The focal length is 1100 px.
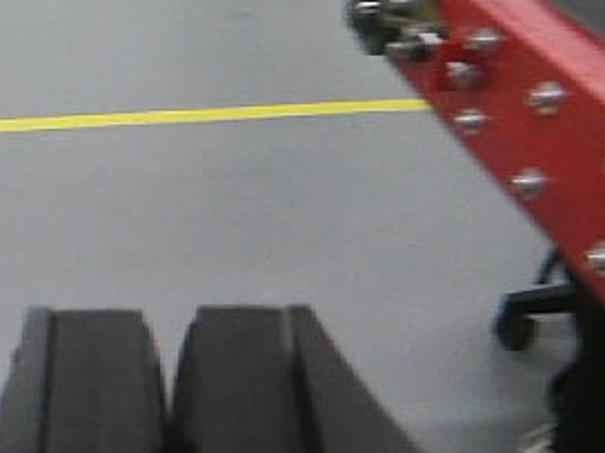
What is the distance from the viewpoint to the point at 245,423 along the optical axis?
4.24 inches

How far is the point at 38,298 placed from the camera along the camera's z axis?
1.747 m

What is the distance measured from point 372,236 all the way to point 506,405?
0.438m

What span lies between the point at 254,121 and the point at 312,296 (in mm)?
635

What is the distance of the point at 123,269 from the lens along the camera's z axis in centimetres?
180.2

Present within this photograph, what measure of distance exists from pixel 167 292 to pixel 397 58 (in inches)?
39.73

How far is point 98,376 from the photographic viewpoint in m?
0.109

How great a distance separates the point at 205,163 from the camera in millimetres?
2145

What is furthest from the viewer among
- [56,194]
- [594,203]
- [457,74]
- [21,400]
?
[56,194]

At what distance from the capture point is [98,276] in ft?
5.850

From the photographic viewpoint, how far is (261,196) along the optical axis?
6.740ft

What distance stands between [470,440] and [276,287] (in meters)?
0.405

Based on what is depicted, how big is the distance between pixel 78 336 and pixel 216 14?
279.9 centimetres

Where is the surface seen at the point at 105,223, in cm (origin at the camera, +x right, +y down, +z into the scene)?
(-33.8, -0.4, 192.5)

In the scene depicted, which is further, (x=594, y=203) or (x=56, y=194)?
(x=56, y=194)

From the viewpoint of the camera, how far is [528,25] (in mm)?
728

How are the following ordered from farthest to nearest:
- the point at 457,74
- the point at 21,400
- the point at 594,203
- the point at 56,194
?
1. the point at 56,194
2. the point at 457,74
3. the point at 594,203
4. the point at 21,400

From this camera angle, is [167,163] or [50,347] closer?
[50,347]

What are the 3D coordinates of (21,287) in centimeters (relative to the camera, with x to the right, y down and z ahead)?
(-43.7, 9.8, 173.6)

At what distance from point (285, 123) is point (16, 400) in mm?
2234

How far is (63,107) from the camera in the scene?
2303 mm

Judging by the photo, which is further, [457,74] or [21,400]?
[457,74]

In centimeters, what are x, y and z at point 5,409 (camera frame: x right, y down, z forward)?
(-3.2, 2.0, 12.0)
